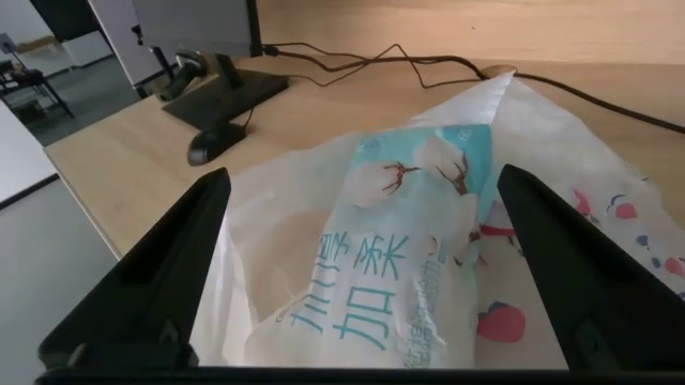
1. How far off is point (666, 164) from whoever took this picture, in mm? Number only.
271
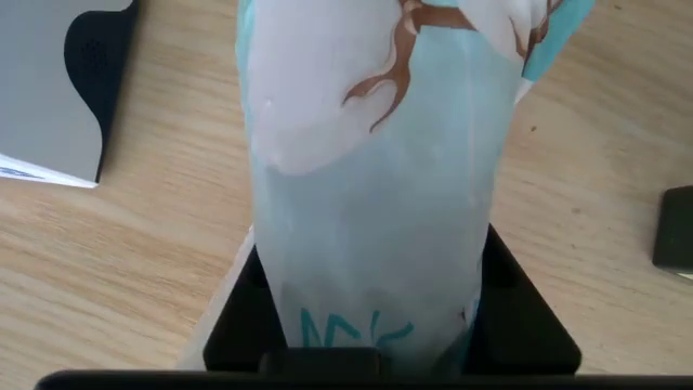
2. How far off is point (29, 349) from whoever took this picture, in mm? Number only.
163
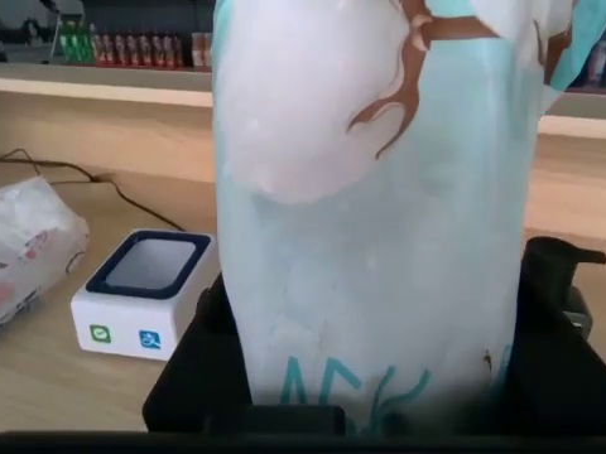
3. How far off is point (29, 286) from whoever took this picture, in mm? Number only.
420
